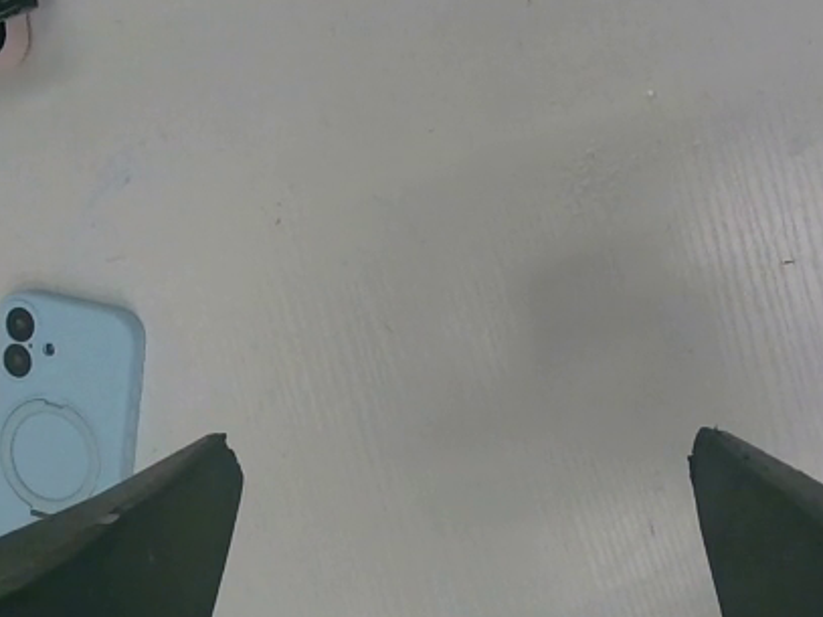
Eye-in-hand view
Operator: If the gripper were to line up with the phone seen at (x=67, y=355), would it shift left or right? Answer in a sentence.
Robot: It's left for the phone seen at (x=67, y=355).
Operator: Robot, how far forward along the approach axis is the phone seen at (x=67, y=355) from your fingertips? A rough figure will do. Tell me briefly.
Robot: About 156 mm.
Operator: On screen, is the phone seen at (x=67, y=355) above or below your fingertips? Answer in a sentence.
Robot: The phone seen at (x=67, y=355) appears above the fingertips in the frame.
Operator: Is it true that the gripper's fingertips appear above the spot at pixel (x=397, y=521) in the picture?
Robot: Yes.
